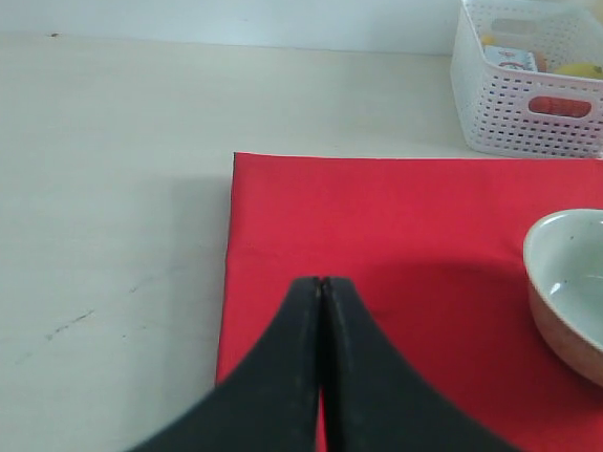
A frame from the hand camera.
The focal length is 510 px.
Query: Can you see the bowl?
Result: yep
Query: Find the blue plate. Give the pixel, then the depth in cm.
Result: There isn't a blue plate in this view.
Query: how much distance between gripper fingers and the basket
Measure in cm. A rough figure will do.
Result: The basket is located 40 cm from the end effector's fingertips.
